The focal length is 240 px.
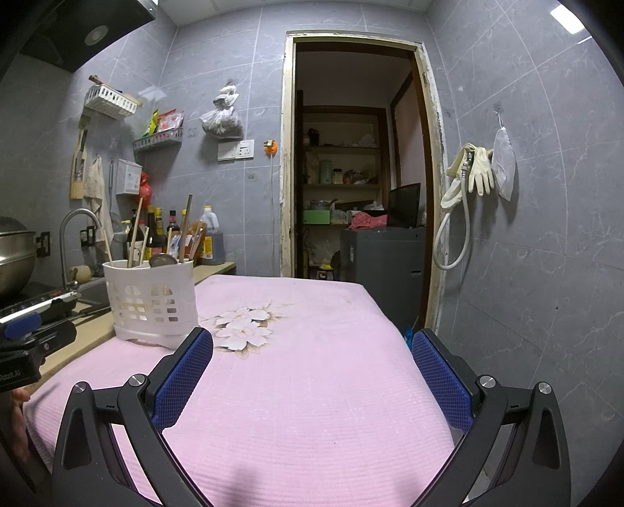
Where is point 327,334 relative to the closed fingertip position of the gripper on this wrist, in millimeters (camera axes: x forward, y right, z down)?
(242, 28, 82)

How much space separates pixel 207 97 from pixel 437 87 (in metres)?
1.157

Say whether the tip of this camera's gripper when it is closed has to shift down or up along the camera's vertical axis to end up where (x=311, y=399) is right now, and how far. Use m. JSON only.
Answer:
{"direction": "down", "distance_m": 0.108}

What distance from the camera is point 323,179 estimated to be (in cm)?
220.2

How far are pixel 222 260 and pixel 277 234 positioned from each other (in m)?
0.264

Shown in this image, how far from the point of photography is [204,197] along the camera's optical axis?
0.996m

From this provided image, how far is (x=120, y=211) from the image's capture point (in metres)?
0.839

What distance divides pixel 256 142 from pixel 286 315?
0.825 meters

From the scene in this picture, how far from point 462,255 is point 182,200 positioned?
1305 millimetres

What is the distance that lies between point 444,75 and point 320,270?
71.28 inches

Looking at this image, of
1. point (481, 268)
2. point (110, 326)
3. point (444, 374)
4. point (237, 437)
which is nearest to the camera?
point (444, 374)

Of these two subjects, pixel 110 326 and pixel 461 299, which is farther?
pixel 461 299

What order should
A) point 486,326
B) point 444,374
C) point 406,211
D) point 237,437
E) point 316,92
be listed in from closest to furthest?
1. point 444,374
2. point 237,437
3. point 486,326
4. point 406,211
5. point 316,92

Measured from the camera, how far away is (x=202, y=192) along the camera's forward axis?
0.992 m

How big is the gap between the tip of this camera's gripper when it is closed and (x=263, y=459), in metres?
0.128

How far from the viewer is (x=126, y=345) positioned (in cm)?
28.1

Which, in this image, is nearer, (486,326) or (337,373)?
(337,373)

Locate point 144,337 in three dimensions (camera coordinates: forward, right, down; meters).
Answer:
(0.294, -0.256, 0.120)

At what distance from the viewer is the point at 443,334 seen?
1.034 m

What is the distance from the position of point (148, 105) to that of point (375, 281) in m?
1.670

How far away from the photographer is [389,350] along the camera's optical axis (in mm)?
311

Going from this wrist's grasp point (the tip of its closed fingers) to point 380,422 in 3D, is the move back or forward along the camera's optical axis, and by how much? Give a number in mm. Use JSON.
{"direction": "forward", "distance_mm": 52}

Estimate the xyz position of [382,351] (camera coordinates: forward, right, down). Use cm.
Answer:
(30.7, 10.2, 12.7)

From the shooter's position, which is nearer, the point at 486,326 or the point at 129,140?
the point at 486,326

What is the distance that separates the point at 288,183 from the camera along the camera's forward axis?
99.6 centimetres

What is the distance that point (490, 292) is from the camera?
74.7 cm

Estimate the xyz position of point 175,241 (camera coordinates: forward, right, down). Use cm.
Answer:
(87.5, -54.8, -7.6)
